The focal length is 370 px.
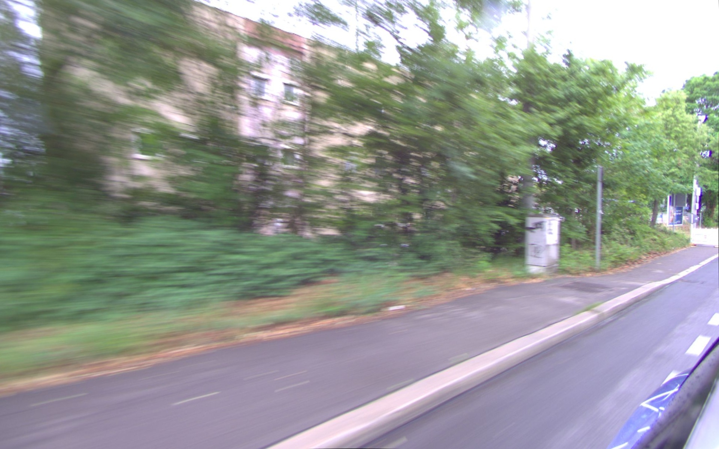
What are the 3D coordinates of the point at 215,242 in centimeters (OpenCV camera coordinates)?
(-212, 33, 564)

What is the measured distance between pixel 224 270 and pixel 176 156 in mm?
2614

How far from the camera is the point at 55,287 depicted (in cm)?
410

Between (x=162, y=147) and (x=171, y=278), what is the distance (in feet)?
11.2

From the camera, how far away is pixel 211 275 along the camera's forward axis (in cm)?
505

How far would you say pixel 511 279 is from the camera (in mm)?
8064

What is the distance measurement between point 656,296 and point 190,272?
8931 mm

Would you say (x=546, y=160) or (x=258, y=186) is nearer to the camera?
(x=258, y=186)

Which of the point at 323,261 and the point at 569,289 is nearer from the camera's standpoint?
the point at 323,261

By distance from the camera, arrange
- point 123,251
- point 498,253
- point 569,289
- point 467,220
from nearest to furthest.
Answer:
point 123,251 → point 569,289 → point 467,220 → point 498,253

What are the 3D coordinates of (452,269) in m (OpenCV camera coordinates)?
(2.12, 1.03, 8.00)

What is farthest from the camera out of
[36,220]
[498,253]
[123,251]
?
[498,253]

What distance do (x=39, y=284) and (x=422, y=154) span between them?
6.33 m

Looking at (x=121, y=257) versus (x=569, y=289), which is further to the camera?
(x=569, y=289)

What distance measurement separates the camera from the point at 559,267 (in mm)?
9602

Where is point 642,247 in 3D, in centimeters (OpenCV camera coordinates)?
(1187, 108, 1532)

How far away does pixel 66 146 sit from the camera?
658 centimetres

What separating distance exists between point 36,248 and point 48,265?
0.75 feet

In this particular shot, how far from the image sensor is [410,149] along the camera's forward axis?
7.85 meters

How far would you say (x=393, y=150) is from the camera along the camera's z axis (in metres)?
7.60

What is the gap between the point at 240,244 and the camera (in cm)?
603

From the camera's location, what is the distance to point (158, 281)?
185 inches

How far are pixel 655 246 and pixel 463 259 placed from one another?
43.4 ft
